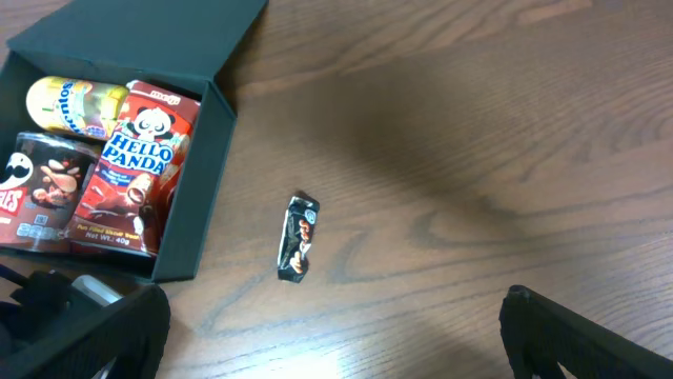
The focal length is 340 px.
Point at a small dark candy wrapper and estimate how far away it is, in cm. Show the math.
Location: (298, 238)
Opposite edges: (282, 234), (312, 239)
Apparent size = sqrt((312 - 282)^2 + (239 - 234)^2) = 30 px
Physical size: about 3.2 cm
Distance from the camera = focal length * physical size / apparent size = 340 * 3.2 / 30 = 36.3 cm
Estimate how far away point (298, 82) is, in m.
0.39
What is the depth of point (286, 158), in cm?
37.4
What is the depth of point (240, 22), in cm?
36.3
